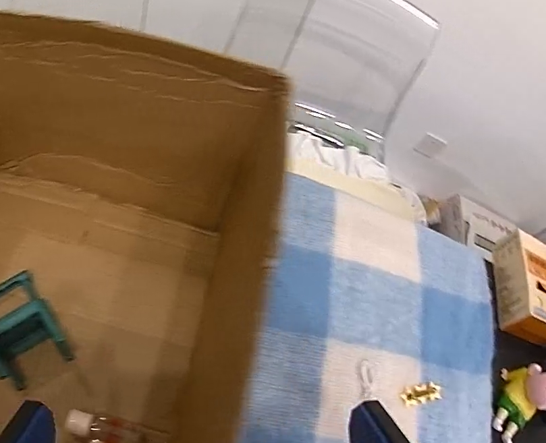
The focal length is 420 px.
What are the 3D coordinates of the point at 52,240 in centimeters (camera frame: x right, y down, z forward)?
(-21.2, 1.3, 36.1)

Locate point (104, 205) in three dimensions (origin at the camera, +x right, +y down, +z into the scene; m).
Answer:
(-0.171, -0.020, 0.400)

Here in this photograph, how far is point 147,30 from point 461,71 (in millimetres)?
923

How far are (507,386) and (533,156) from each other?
1150mm

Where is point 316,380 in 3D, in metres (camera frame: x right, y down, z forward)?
(0.047, 0.155, 0.388)

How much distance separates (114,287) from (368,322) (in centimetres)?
27.3

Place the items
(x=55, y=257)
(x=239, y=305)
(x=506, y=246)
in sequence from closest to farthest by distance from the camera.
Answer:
(x=239, y=305)
(x=55, y=257)
(x=506, y=246)

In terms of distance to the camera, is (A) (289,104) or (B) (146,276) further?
(B) (146,276)

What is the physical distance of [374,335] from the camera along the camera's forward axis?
43.9 centimetres

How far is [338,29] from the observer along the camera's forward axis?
1045 millimetres

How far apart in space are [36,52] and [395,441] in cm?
33.5

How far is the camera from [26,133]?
1.127ft

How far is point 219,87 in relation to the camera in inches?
11.30

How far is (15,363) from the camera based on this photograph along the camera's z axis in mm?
289

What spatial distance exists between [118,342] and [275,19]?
0.986 metres

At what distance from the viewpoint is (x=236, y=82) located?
11.07 inches

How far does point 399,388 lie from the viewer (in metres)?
0.416

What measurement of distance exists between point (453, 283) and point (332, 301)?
0.201 metres

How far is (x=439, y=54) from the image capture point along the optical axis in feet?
3.522

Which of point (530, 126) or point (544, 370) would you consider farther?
point (530, 126)

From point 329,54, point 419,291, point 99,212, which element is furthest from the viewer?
point 329,54

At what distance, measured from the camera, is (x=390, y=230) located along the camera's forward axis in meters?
0.530

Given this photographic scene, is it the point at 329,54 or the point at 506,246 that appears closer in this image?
the point at 506,246
